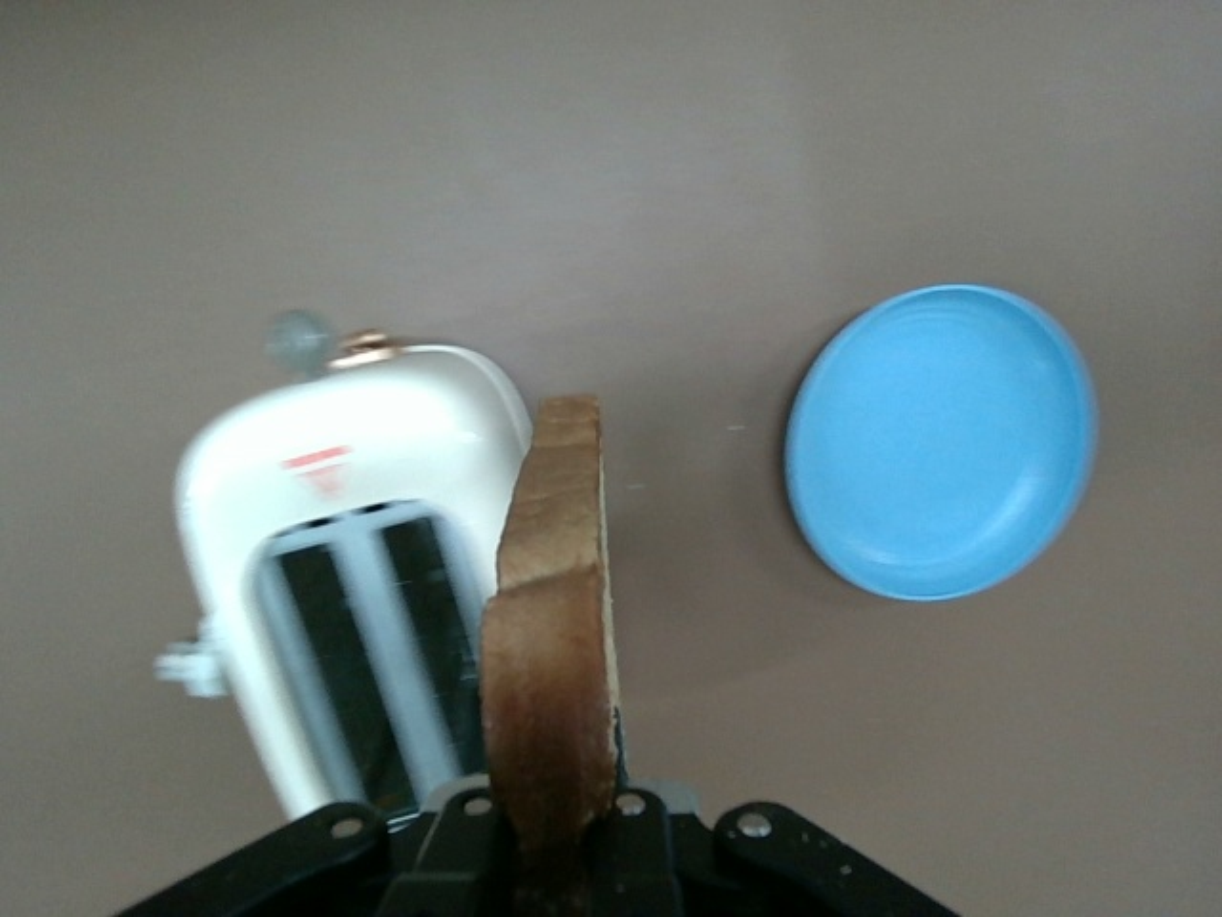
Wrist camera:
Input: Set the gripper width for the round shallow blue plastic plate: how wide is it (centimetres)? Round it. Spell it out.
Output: Twenty centimetres
